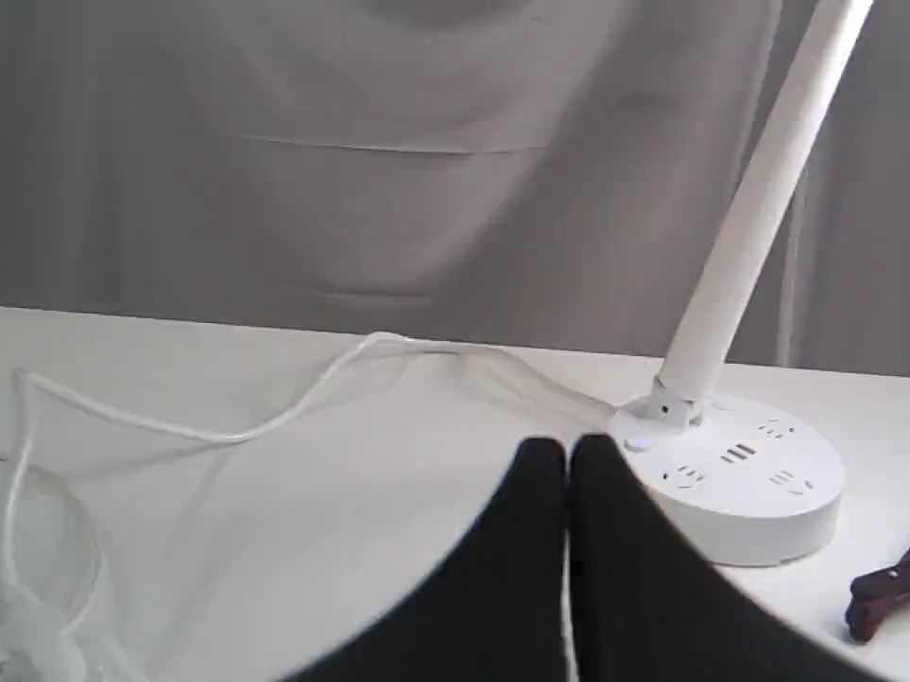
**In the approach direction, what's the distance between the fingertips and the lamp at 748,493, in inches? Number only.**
11.9

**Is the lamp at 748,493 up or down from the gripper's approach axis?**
down

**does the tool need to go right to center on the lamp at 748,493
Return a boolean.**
True

